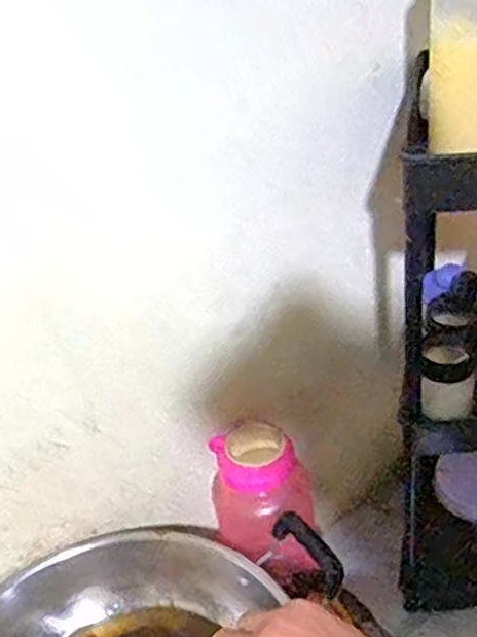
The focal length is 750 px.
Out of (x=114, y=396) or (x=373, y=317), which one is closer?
(x=114, y=396)

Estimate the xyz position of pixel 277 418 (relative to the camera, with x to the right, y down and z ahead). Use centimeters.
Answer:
(4.2, 10.6, 79.7)

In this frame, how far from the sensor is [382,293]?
823mm

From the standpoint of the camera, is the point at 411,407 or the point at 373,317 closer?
the point at 411,407

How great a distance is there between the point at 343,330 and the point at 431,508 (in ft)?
0.723

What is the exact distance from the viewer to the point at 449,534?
806 millimetres

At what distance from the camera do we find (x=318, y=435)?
2.757ft

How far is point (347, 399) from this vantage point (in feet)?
2.788

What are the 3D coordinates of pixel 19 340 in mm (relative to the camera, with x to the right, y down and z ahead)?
(-173, 17, 616)

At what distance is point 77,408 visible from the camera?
66.4 cm

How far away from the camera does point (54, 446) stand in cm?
66.7

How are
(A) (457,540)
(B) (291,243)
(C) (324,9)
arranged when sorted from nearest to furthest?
(C) (324,9), (B) (291,243), (A) (457,540)

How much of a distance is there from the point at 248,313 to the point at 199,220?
10.9 cm

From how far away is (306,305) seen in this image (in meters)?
0.761

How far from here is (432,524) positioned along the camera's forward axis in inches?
31.89

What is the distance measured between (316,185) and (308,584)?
0.409m

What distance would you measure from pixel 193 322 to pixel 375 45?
30.3cm

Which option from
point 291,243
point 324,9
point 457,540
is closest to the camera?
point 324,9

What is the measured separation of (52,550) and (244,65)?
466 mm

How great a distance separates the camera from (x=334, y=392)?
0.829m

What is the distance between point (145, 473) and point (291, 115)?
368 mm

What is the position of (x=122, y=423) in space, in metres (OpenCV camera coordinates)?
(-0.105, 0.097, 0.703)
